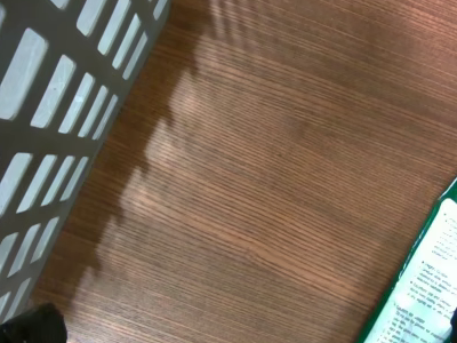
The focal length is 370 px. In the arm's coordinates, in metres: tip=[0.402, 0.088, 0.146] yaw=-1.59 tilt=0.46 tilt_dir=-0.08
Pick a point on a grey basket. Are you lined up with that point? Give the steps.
Grey basket: at (21, 57)
Going straight down, the gripper lands at: (251, 242)
Error right in the image ≈ -0.067 m
Error up in the image ≈ 0.071 m
Image right, in the arm's axes = (cos(yaw), sin(yaw)) = (cos(-1.59), sin(-1.59)) = (-0.019, -1.000)
Image up, in the arm's axes = (-sin(yaw), cos(yaw)) = (1.000, -0.019)
Move = error right × image right + error up × image up = -0.067 × (-0.019, -1.000) + 0.071 × (1.000, -0.019) = (0.072, 0.066) m
Target = tip + move = (0.402, 0.088) + (0.072, 0.066) = (0.474, 0.154) m
Length of the move = √(0.072² + 0.066²) = 0.098 m
Lined up (within 0.02 m)? 0.098 ≥ 0.02, so no
